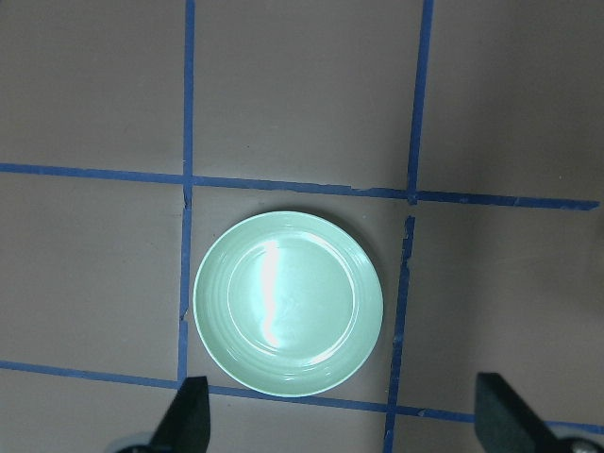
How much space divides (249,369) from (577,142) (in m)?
0.420

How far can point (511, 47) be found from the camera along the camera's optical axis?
1.412 ft

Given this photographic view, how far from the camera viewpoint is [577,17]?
421 millimetres

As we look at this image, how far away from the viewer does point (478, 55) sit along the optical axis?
1.424ft

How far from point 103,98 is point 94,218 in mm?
134

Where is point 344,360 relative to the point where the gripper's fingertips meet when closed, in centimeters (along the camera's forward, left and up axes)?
(31.9, -3.1, -8.9)

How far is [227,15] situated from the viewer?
45.2cm

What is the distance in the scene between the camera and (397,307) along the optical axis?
477mm

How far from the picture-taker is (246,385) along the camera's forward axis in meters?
0.486

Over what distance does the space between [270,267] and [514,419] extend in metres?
0.373

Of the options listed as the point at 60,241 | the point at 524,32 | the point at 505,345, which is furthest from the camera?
the point at 60,241

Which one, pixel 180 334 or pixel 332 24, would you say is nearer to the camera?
pixel 332 24

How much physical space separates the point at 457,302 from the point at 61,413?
492 millimetres

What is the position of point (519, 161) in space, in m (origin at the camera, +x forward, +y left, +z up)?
(0.444, -0.217, 0.065)

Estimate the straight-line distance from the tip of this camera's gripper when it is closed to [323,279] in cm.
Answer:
31.6

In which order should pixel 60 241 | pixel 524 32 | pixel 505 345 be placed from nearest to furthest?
1. pixel 524 32
2. pixel 505 345
3. pixel 60 241

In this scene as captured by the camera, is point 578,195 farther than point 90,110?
No

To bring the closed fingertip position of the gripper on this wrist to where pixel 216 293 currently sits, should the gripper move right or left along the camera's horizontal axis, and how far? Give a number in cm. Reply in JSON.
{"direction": "left", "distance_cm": 11.1}

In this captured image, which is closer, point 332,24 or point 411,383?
point 332,24

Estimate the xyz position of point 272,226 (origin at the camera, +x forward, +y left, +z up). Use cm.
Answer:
(47.0, 3.6, 0.0)

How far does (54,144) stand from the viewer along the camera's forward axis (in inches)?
19.25

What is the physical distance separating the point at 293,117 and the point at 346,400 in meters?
0.321

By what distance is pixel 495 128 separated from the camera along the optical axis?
1.450ft

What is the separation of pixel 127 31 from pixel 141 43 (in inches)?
0.75

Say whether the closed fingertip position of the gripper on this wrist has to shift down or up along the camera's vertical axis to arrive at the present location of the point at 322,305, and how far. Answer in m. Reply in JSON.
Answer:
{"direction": "down", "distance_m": 0.029}

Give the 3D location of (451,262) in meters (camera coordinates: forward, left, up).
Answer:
(0.465, -0.155, -0.040)

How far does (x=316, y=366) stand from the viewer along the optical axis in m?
0.487
